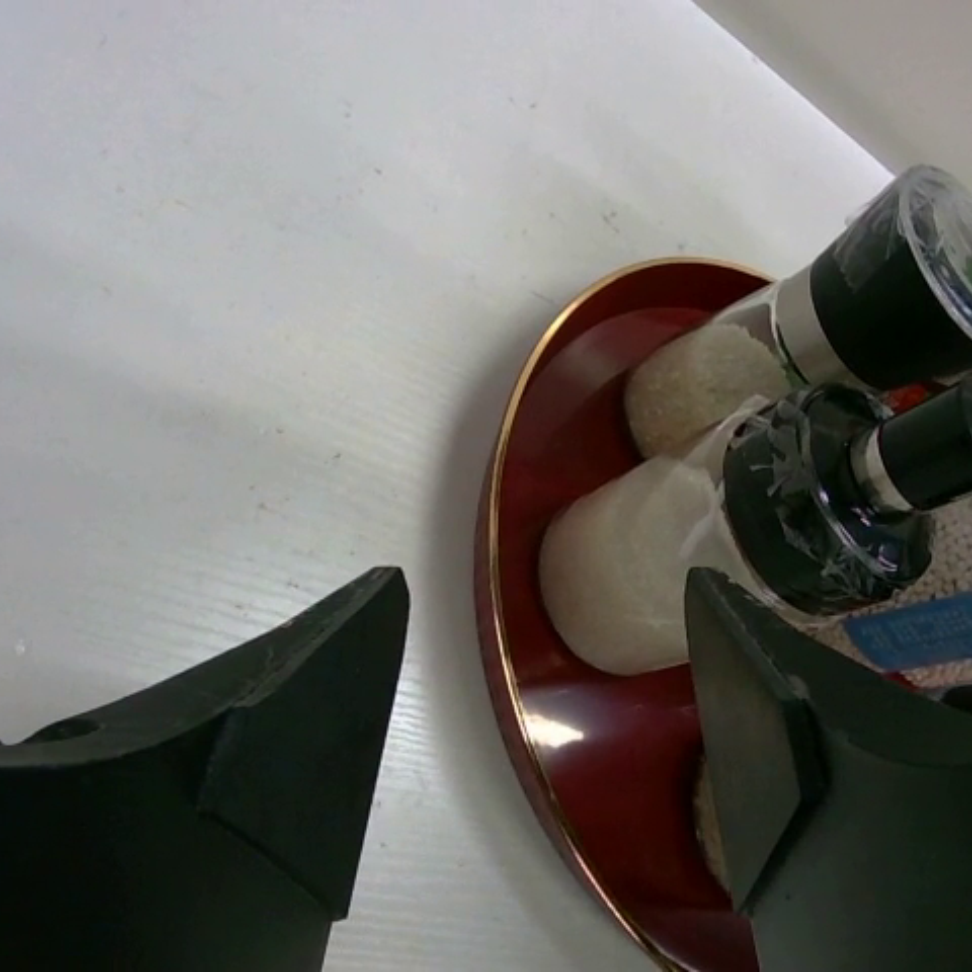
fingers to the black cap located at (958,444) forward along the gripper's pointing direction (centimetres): 3
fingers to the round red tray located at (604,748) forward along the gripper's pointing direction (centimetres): 2
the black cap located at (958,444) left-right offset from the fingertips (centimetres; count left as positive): -9
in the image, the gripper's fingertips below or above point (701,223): below
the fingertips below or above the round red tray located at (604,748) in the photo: above
